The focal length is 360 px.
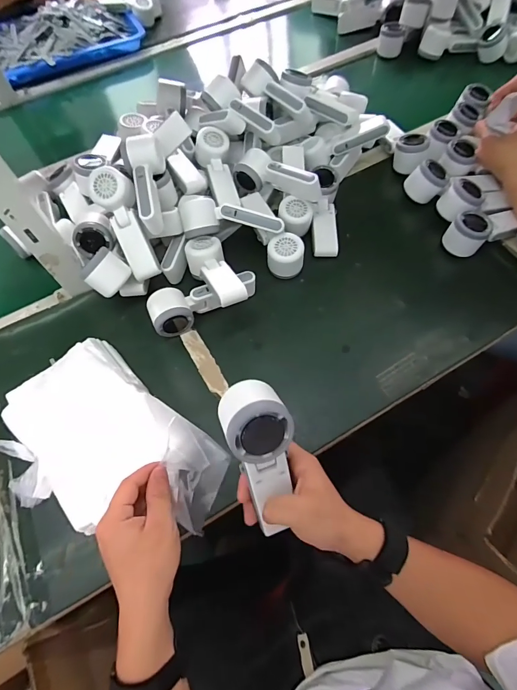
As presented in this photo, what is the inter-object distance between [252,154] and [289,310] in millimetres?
285

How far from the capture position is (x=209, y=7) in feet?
3.951

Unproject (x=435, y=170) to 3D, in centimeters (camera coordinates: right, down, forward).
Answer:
(30.2, -29.9, 61.7)

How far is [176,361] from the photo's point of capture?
557 millimetres

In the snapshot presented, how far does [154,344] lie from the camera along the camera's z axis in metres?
0.572

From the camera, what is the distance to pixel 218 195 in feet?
2.029

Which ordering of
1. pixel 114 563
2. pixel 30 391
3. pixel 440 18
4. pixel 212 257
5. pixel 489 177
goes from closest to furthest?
pixel 114 563 → pixel 30 391 → pixel 212 257 → pixel 489 177 → pixel 440 18

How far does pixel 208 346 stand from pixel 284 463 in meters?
0.249

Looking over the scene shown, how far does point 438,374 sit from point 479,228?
0.809ft

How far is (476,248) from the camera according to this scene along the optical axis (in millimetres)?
581

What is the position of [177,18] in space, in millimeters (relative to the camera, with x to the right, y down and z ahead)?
(-252, -1013, 1127)

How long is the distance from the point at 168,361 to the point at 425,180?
0.525 m

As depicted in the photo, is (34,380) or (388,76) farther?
(388,76)

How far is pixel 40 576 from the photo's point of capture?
432mm

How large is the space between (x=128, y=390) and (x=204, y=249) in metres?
0.239

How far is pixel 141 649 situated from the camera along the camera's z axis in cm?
30.0

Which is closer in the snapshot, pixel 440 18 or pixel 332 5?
pixel 440 18

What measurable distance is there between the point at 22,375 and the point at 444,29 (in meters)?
1.142

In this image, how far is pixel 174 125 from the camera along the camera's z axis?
1.924 feet

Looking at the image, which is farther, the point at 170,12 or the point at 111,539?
the point at 170,12

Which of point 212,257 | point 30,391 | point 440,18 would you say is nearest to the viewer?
point 30,391

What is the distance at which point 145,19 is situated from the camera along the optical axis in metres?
1.021

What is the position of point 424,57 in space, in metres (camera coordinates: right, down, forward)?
(0.400, -0.692, 0.870)
